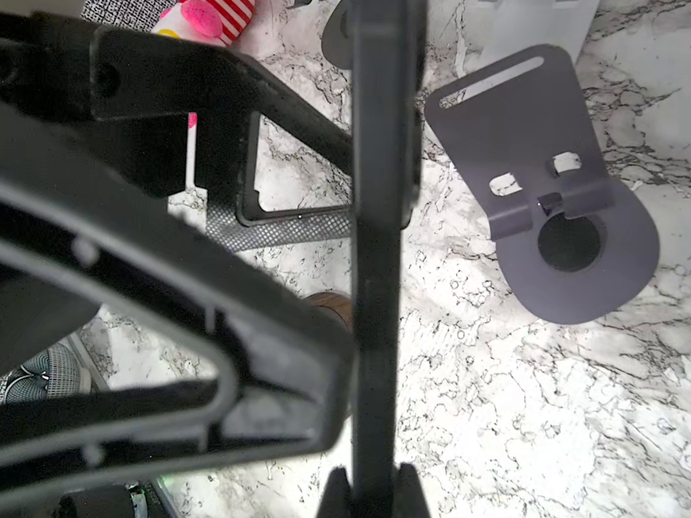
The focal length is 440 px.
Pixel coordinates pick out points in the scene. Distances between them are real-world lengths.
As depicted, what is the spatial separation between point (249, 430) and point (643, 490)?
0.235 meters

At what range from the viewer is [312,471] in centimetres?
33.0

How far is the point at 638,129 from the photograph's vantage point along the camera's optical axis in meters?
0.241

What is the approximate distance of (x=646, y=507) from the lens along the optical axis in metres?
0.209

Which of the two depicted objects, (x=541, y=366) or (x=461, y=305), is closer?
(x=541, y=366)

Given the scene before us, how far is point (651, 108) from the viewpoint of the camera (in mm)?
239

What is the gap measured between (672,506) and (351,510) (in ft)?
0.679

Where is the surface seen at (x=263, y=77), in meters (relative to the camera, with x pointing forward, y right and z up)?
(0.143, -0.026, 0.056)

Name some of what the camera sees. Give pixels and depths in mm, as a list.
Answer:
- black phone (381,103): 59 mm
- grey phone stand (552,157): 194 mm

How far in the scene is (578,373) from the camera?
23.7 centimetres

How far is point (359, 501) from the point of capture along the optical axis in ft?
0.256

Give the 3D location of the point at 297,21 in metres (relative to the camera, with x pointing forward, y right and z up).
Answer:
(0.457, -0.050, 0.233)

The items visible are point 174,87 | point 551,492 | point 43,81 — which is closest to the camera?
point 43,81

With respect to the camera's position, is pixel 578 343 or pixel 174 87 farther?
pixel 578 343

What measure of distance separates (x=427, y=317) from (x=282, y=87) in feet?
0.639

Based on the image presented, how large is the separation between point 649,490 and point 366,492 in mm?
205

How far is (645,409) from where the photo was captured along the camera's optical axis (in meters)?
0.216

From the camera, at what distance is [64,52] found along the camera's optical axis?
0.104m
